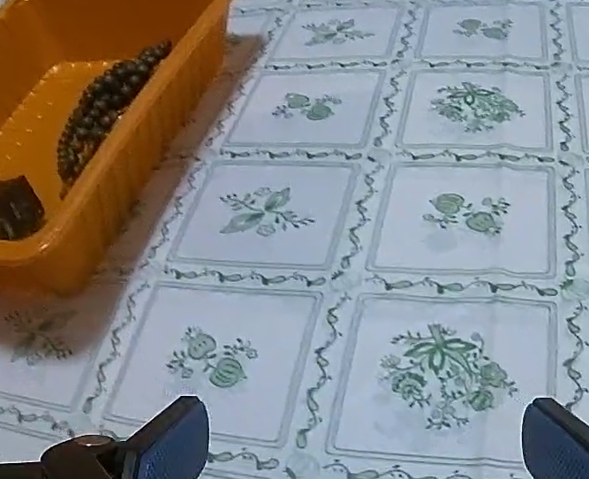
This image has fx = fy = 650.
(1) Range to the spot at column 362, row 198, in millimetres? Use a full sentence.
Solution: The depth of the spot at column 362, row 198 is 328 mm.
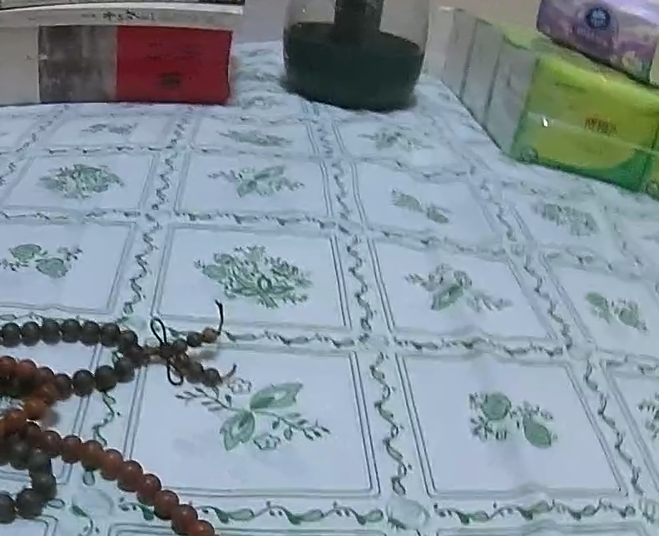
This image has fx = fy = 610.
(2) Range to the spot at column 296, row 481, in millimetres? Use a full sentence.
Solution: The depth of the spot at column 296, row 481 is 190 mm.
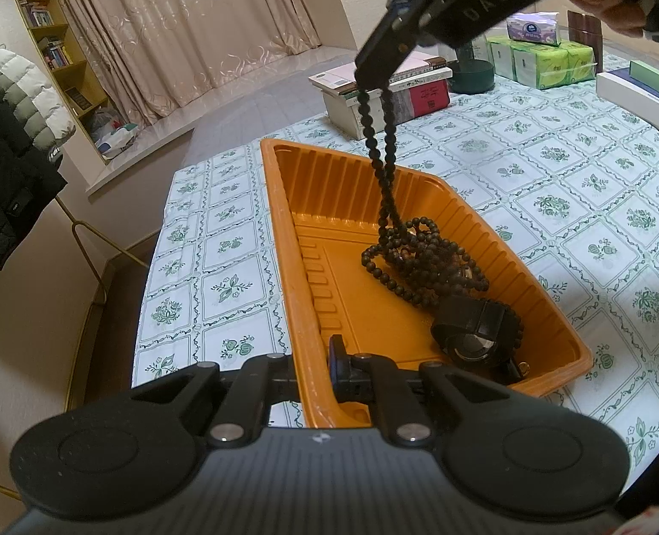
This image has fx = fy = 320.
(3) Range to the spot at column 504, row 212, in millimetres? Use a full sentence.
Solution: The depth of the spot at column 504, row 212 is 330 mm.
